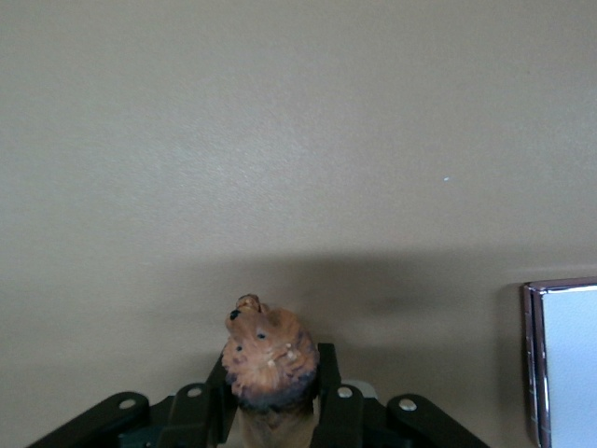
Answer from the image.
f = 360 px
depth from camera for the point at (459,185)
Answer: 179mm
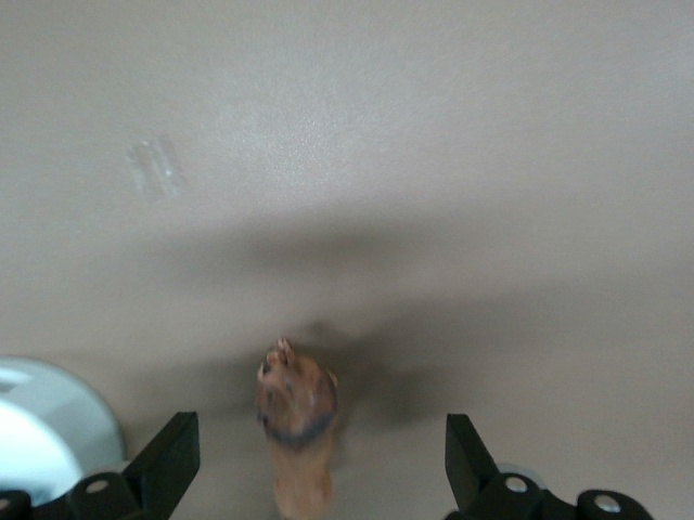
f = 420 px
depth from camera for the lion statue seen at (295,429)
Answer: 164mm
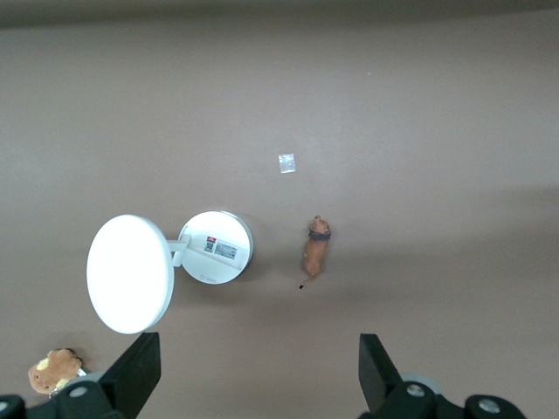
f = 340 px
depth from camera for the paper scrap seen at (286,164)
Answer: 553mm
